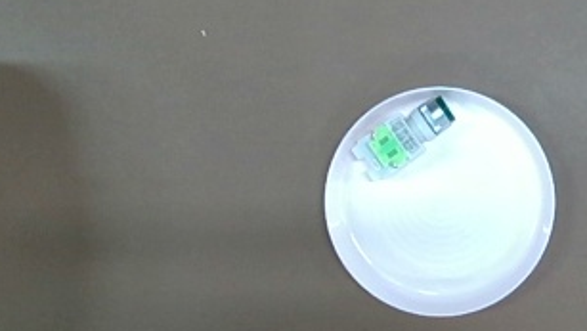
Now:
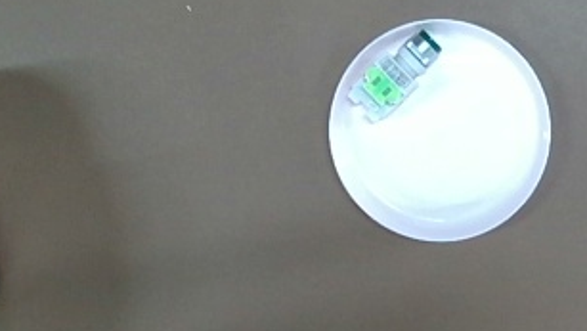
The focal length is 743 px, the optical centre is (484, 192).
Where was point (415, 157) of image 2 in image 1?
[410, 223]
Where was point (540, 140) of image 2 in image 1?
[540, 226]
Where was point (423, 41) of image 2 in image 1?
[438, 107]
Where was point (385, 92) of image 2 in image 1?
[390, 154]
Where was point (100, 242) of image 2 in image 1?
[67, 256]
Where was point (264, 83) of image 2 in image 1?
[268, 121]
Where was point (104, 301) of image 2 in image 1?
[59, 318]
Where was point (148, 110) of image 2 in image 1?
[142, 128]
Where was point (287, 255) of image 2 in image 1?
[260, 301]
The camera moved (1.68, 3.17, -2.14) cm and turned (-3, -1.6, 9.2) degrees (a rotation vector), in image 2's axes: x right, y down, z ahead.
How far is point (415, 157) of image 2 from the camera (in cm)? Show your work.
Match in image 1: (410, 223)
Lens distortion: small
With the camera's turn undone = (410, 223) rotated by (3, 1.6, -9.2) degrees = (434, 194)
Shift in y = 194 - 157 = 37 px
Pixels from centre = 194 - 192 = 2 px
Depth = (focal length * move down - pixels from centre * move ahead) / shift = (743 * 3.17 - 2 * (-2.14)) / 37 = (2355.31 - (-4.28)) / 37 = 2359.59 / 37 = 63.8 cm
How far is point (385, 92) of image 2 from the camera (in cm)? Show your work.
Match in image 1: (390, 154)
Lens distortion: small
With the camera's turn undone = (390, 154) rotated by (3, 1.6, -9.2) degrees = (403, 129)
Shift in y = 129 - 92 = 37 px
Pixels from centre = 129 - 192 = -63 px
Depth = (focal length * move down - pixels from centre * move ahead) / shift = (743 * 3.17 - (-63) * (-2.14)) / 37 = (2355.31 - 134.82) / 37 = 2220.49 / 37 = 60.0 cm
